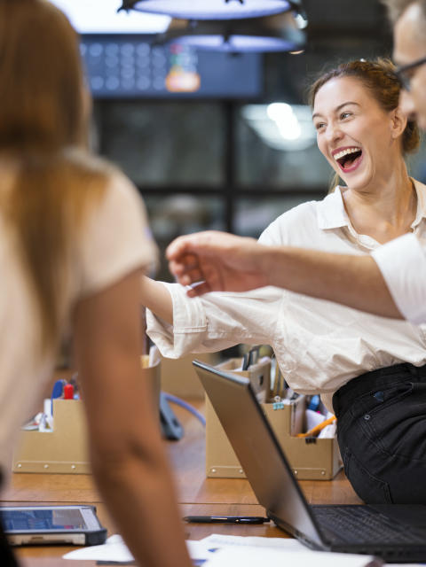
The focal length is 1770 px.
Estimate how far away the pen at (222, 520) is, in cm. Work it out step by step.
Edges: (184, 519), (269, 520)
Physical span across the line of sight: about 14.0 cm
Span in the image = sqrt((269 - 184)^2 + (520 - 519)^2) = 85 px
Depth = focal length * physical span / span in the image = 1770 * 14.0 / 85 = 291.5 cm
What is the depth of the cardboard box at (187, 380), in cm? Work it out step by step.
Edges: (160, 361), (216, 361)
Physical span across the line of sight: about 13.1 cm
Span in the image = 216 - 160 = 56 px
Depth = focal length * physical span / span in the image = 1770 * 13.1 / 56 = 414.1 cm
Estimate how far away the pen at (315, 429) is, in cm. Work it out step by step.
Edges: (299, 437), (336, 417)
Physical span across the line of sight: about 8.0 cm
Span in the image = sqrt((336 - 299)^2 + (437 - 417)^2) = 42 px
Depth = focal length * physical span / span in the image = 1770 * 8.0 / 42 = 337.1 cm
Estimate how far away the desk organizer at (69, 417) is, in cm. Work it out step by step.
Edges: (18, 473), (147, 355)
Physical span across the line of sight: about 32.9 cm
Span in the image = sqrt((147 - 18)^2 + (473 - 355)^2) = 175 px
Depth = focal length * physical span / span in the image = 1770 * 32.9 / 175 = 332.8 cm
